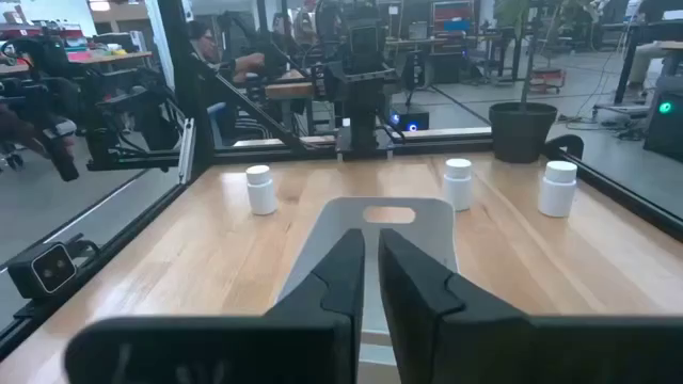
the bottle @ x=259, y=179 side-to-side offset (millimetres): 135 left
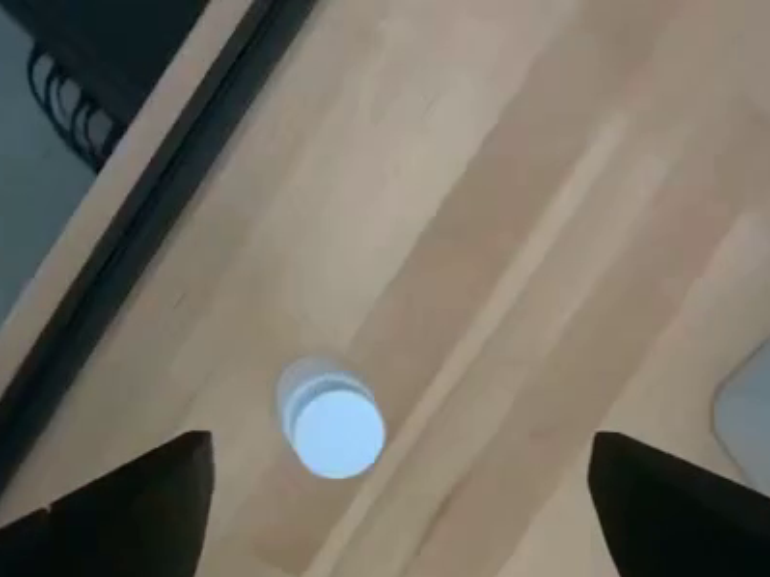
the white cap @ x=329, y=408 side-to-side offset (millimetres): 18 left
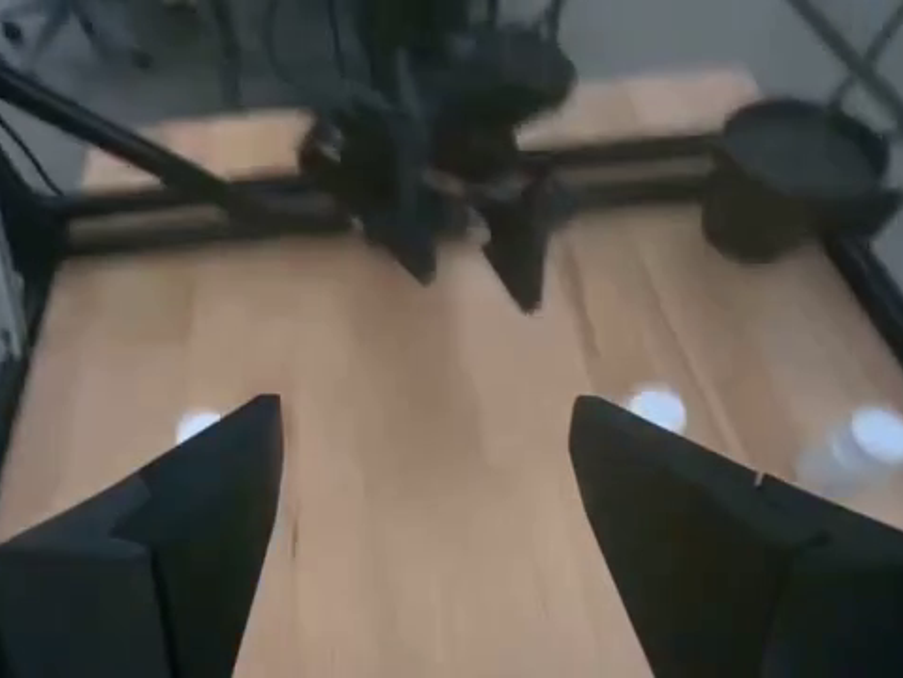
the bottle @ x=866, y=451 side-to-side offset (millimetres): 303 right
